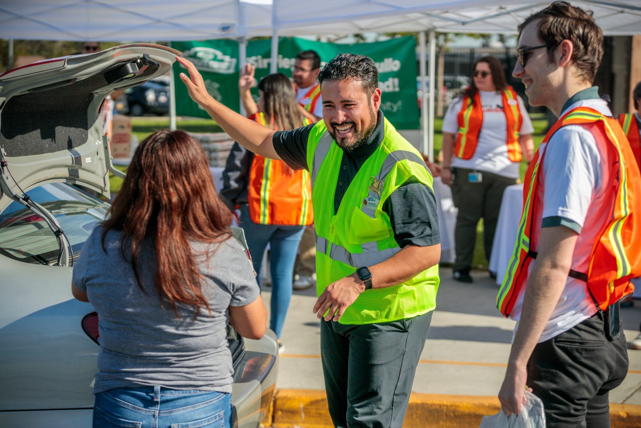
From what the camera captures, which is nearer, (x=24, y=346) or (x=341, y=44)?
(x=24, y=346)

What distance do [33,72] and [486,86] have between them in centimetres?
466

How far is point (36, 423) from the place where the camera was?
2.35 metres

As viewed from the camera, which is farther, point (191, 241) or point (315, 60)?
point (315, 60)

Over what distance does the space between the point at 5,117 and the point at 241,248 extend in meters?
1.51

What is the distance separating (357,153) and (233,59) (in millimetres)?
7618

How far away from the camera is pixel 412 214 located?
2.29 meters

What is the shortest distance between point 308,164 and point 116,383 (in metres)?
1.24

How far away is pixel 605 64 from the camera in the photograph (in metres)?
9.66

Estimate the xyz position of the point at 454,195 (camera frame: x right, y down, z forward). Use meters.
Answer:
(1.35, -0.19, 6.43)

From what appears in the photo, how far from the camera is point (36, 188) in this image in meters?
3.27

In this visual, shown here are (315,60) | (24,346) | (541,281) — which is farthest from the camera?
(315,60)

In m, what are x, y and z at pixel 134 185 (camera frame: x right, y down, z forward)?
(-0.58, -0.09, 1.99)

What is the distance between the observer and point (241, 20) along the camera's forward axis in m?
6.57

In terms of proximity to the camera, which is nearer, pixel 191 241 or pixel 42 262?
pixel 191 241

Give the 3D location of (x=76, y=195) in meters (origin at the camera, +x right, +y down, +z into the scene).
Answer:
(-1.34, -0.10, 3.50)

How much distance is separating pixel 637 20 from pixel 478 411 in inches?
217

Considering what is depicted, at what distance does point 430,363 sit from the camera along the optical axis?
437 cm

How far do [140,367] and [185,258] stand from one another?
38cm

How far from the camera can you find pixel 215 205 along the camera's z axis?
2016 mm

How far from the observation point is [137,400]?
1.97 meters

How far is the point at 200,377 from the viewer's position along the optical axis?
79.0 inches

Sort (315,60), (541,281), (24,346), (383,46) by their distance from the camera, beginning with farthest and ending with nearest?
(383,46) > (315,60) > (24,346) > (541,281)
